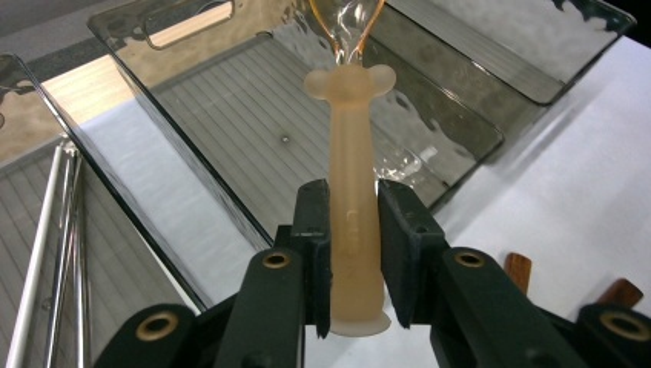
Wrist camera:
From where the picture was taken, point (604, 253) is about 24.9 cm away.
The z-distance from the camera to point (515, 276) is 22.7 cm.
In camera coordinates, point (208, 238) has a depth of 23.8 cm.
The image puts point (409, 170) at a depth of 27.3 cm.
